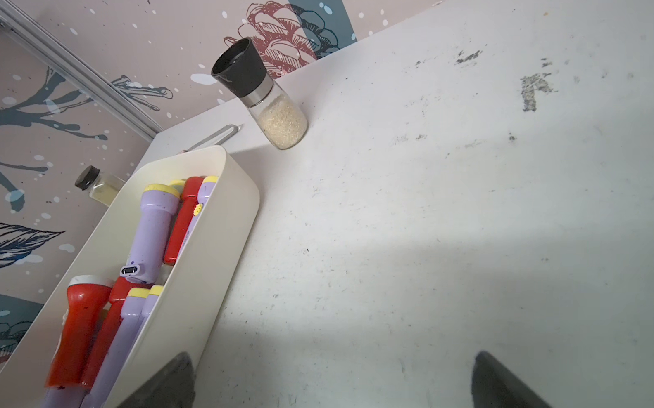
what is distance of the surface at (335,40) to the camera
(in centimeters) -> Roughly 52.2 cm.
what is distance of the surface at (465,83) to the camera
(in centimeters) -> Roughly 30.6 cm.
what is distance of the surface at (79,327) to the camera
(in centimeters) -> Roughly 33.7 cm.
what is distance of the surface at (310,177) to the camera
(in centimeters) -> Roughly 35.6 cm.
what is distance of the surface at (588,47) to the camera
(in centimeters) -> Roughly 25.2 cm.
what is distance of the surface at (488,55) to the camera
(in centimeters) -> Roughly 30.9 cm.
